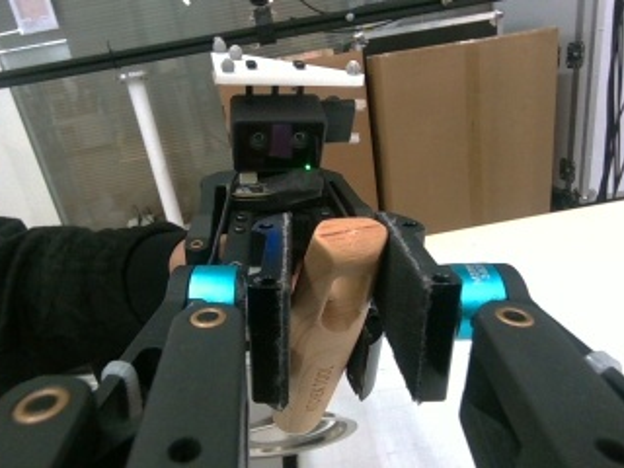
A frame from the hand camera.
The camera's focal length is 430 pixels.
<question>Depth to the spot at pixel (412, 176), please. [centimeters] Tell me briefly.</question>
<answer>Relative to the camera, the spot at pixel (412, 176) sits at a depth of 174.1 cm.</answer>
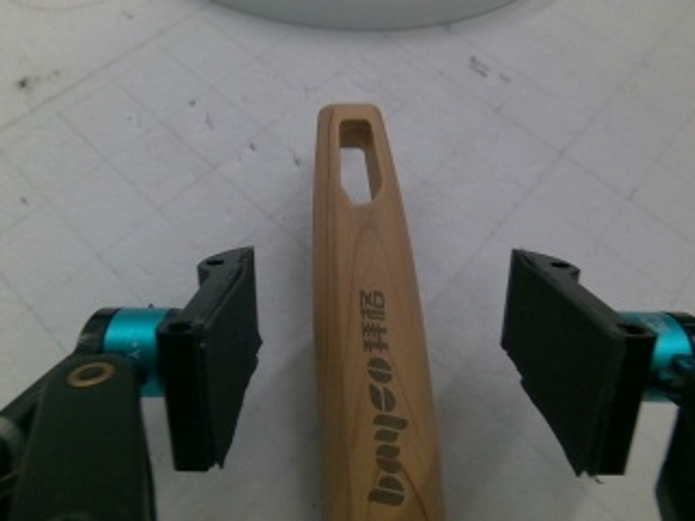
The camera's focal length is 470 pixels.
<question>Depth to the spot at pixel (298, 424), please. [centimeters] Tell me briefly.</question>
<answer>Relative to the camera, the spot at pixel (298, 424) sits at a depth of 10.8 cm.</answer>
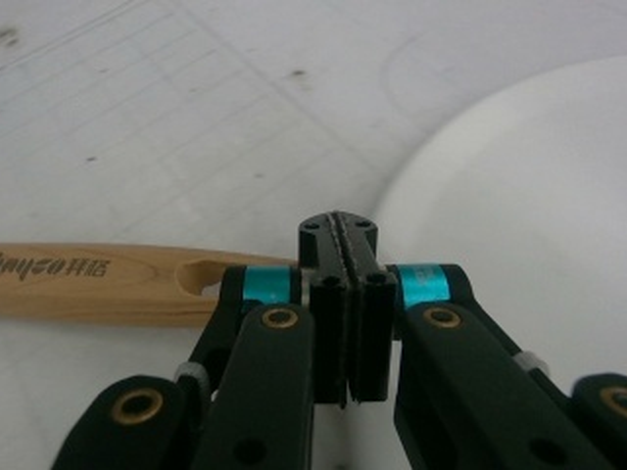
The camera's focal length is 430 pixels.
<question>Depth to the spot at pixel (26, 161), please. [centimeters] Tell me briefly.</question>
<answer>Relative to the camera, the spot at pixel (26, 161) sits at a depth of 16.0 cm.</answer>
